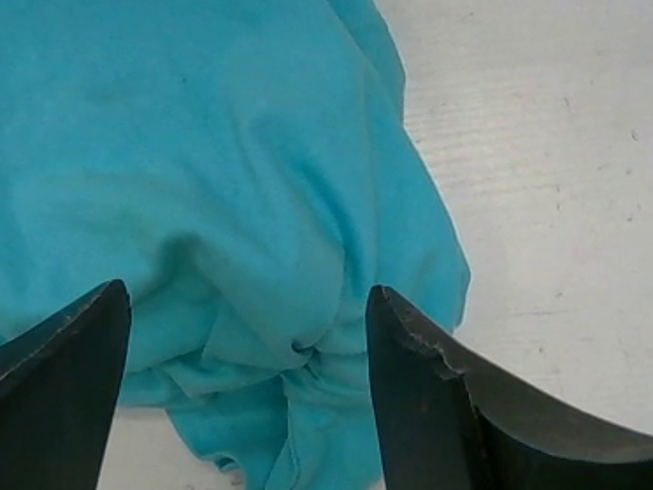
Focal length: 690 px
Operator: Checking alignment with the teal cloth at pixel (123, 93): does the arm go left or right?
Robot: It's left for the teal cloth at pixel (123, 93).
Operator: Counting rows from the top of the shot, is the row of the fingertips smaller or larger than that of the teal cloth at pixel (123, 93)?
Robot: The row number is larger for the fingertips.
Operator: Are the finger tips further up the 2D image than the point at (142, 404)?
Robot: Yes.
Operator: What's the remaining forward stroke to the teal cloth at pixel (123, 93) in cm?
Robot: Looks like 10.6 cm.
